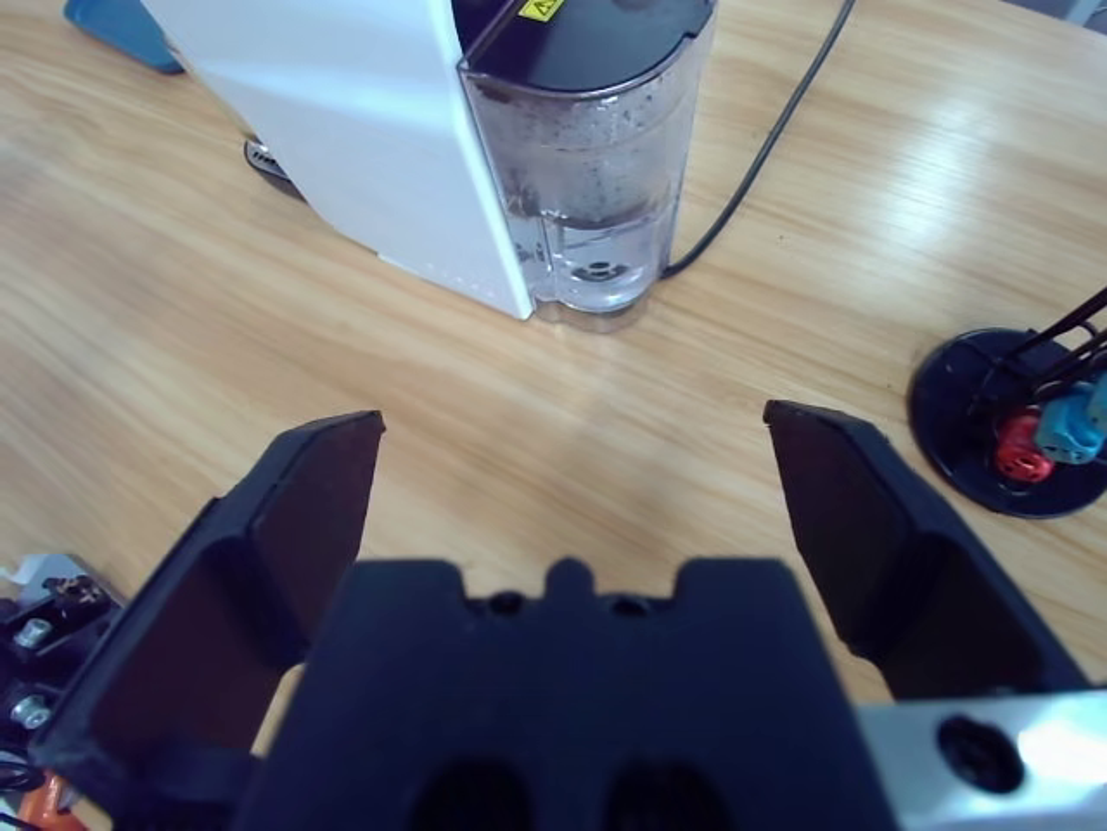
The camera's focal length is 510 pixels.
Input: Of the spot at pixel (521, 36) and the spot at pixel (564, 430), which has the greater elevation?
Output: The spot at pixel (521, 36).
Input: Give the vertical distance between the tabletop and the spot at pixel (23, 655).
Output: 4.2 cm.
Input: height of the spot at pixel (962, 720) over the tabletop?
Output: 23.6 cm.
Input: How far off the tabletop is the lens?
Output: 29.4 cm.
